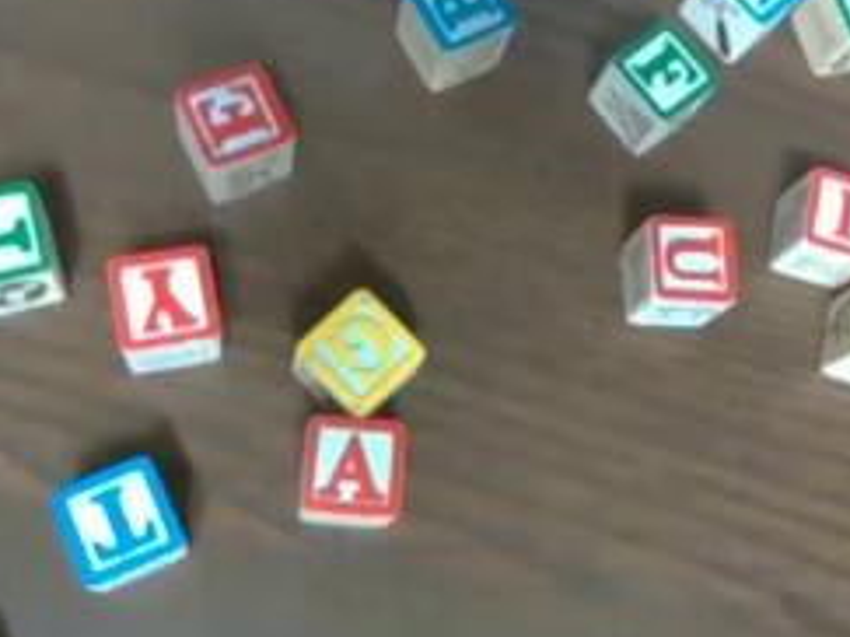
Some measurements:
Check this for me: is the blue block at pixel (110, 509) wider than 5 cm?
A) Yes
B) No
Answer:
B
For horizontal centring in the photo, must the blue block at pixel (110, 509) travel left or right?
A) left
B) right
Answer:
B
